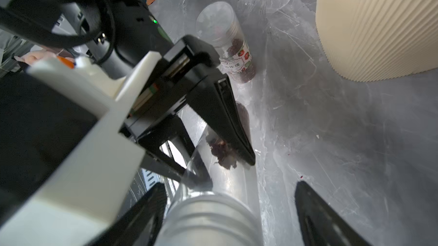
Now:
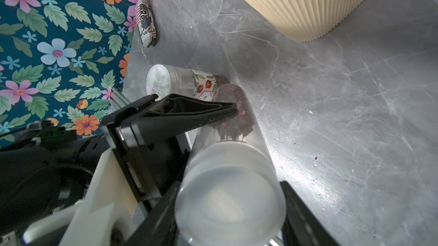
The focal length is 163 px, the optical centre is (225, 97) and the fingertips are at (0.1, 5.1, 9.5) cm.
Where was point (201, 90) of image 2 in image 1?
[241, 54]
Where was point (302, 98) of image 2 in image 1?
[316, 120]
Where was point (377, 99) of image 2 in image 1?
[379, 156]
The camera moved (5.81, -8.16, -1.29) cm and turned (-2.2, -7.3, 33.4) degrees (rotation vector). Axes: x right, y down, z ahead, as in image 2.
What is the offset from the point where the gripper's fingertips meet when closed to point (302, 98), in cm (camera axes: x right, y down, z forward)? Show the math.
In image 1: (316, 120)
Lens distortion: small
Corrected for the turn = (316, 120) rotated by (2.2, 7.3, -33.4) degrees = (340, 51)
Parallax in y = 51 − 98 = -47 px
Pixels from centre = 51 − 97 = -46 px
Depth = (focal length × move down − pixels from centre × move ahead) ÷ parallax = (163 × (-8.16) − (-46) × (-1.29)) ÷ (-47) = (-1330.08 − 59.34) ÷ (-47) = -1389.42 ÷ (-47) = 29.6 cm
Right of the camera ≈ 13.9 cm
Down from the camera ≈ 0.0 cm
From the fingertips = (right, down, depth) − fingertips = (13.9, 0.0, 29.6) − (0.1, 5.1, 9.5) = (13.8, -5.1, 20.1) cm
Would the fingertips close on that exact spot? no
